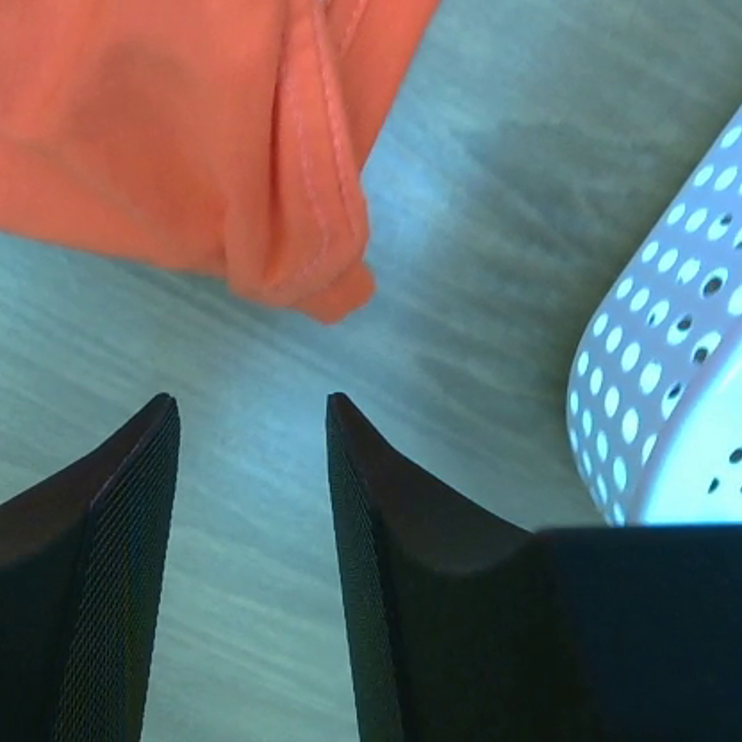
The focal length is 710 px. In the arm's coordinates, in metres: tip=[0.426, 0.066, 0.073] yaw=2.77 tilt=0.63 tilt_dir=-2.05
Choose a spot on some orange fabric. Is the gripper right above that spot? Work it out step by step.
Orange fabric: pixel (102, 68)
Going straight down, the gripper lands at: (242, 338)
Offset right in the picture ≈ -0.031 m
Offset up in the picture ≈ 0.072 m
Picture right, in the arm's axes = (cos(yaw), sin(yaw)) = (cos(2.77), sin(2.77)) = (-0.932, 0.363)
Picture up, in the arm's axes = (-sin(yaw), cos(yaw)) = (-0.363, -0.932)
Move = offset right · picture right + offset up · picture up = -0.031 · (-0.932, 0.363) + 0.072 · (-0.363, -0.932) = (0.003, -0.078) m
Target = tip + move = (0.426, 0.066) + (0.003, -0.078) = (0.429, -0.012) m
Distance to move = √(0.003² + (-0.078)²) = 0.078 m
Lined up (within 0.02 m)? 0.078 ≥ 0.02, so no
